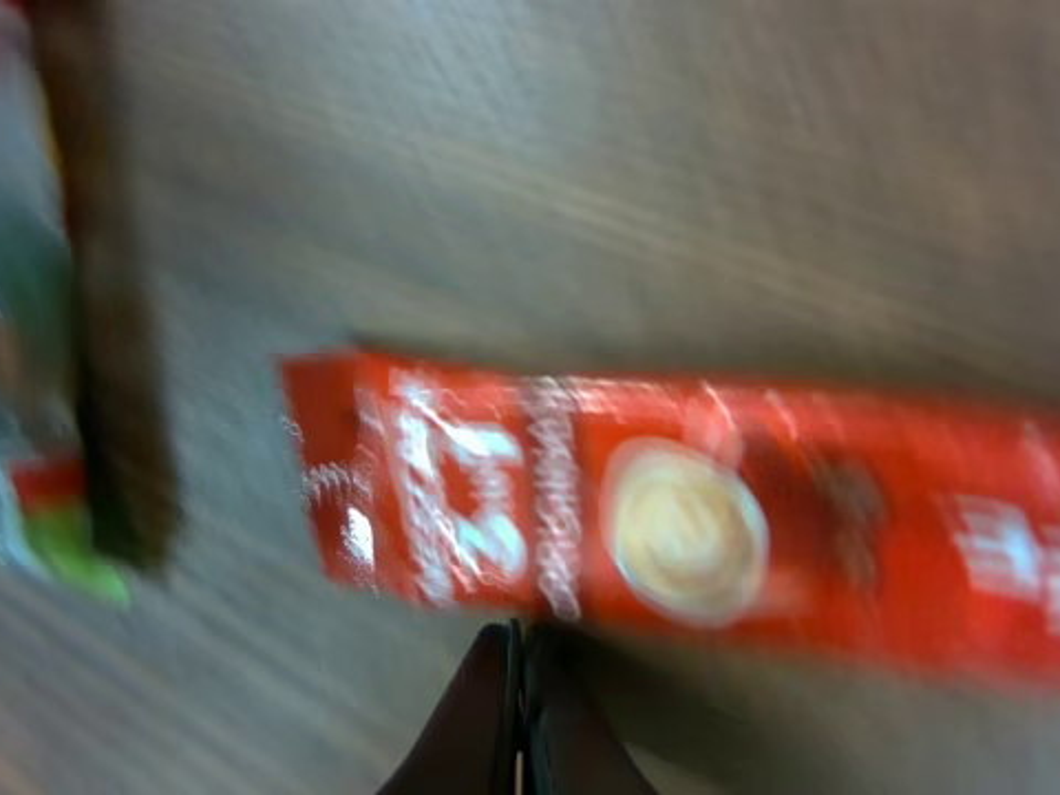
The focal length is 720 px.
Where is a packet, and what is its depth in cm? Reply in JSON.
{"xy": [910, 533], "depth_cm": 6.4}
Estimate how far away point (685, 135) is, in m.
0.076
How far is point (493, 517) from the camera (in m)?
0.082
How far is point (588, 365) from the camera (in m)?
0.085
